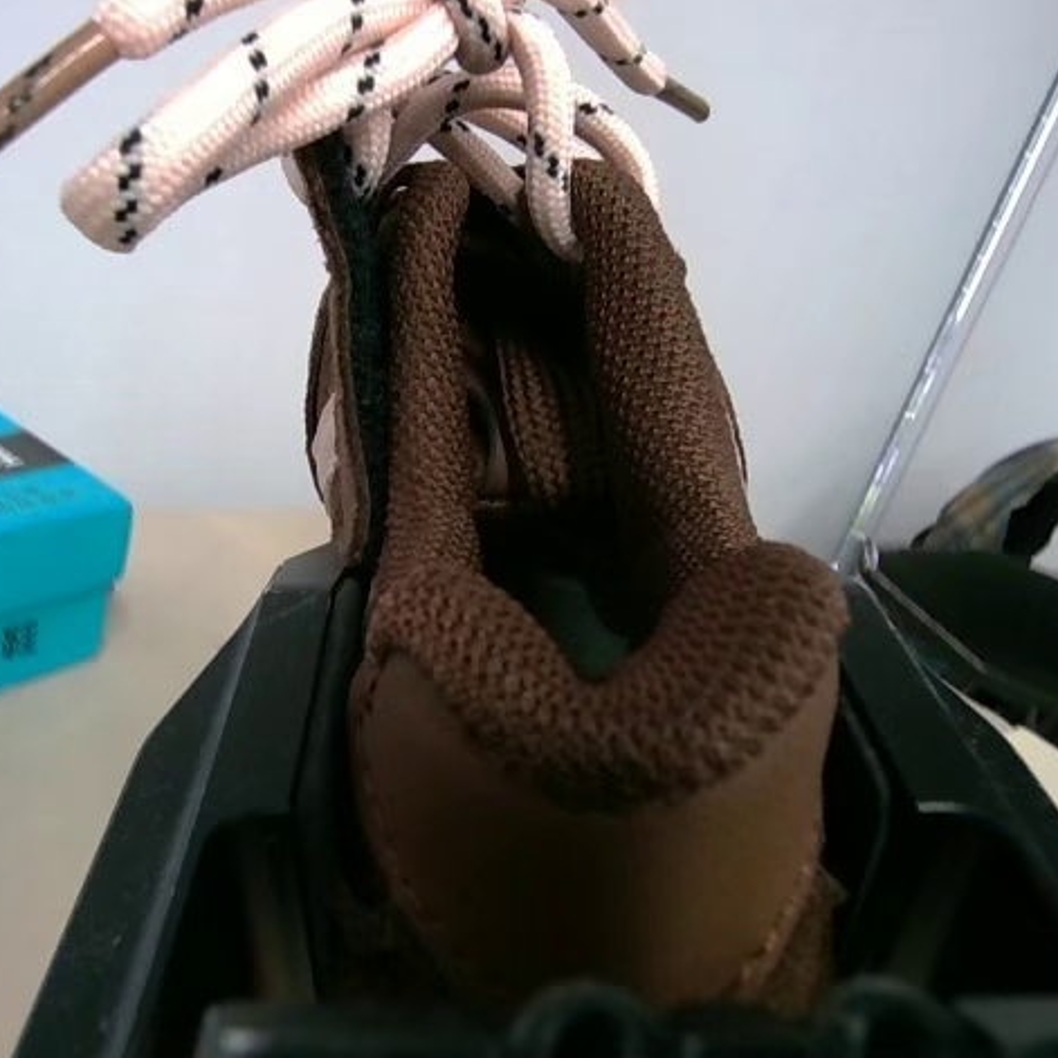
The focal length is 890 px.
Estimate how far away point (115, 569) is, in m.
0.415
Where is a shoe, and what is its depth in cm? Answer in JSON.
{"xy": [517, 517], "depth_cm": 8.7}
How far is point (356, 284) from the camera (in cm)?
8.3
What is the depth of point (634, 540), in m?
0.079
